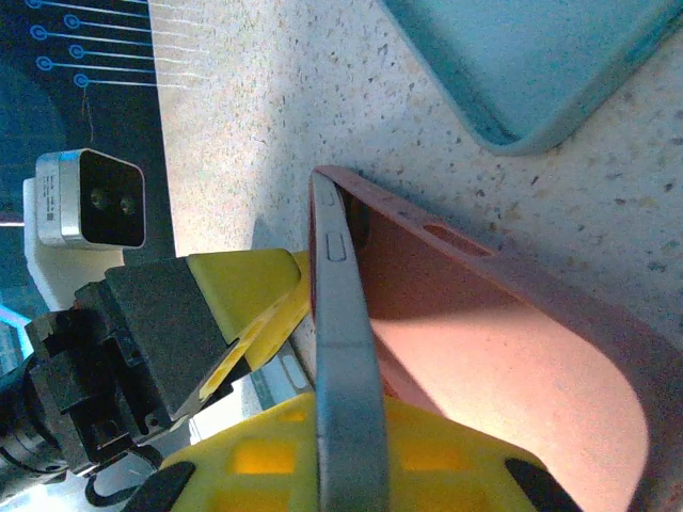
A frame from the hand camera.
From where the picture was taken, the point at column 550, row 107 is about 0.090 meters away.
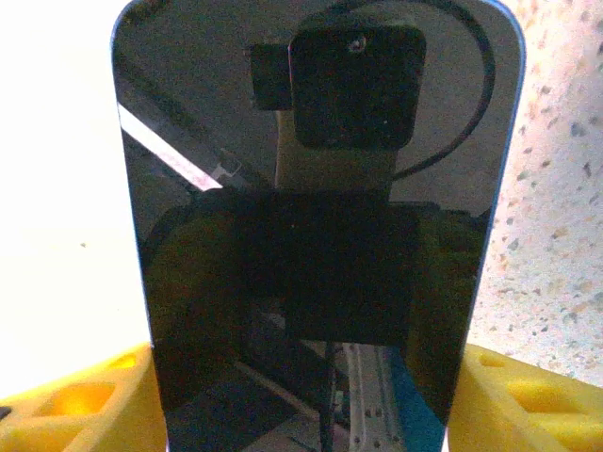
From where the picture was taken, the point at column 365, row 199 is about 0.068 meters away.
